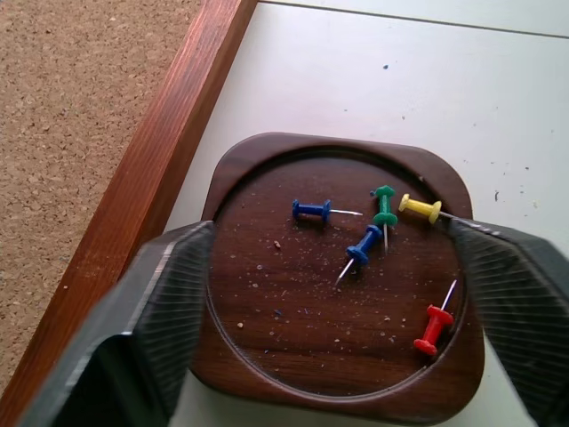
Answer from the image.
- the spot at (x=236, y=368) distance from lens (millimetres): 97
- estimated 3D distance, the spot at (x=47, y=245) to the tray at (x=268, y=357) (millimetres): 79
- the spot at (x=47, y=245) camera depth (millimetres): 112
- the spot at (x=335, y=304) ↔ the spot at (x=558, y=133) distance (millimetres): 115
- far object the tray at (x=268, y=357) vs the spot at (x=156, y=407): tray at (x=268, y=357)
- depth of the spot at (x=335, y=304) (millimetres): 111
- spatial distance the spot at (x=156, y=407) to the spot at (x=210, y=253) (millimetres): 48
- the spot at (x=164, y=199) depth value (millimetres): 122
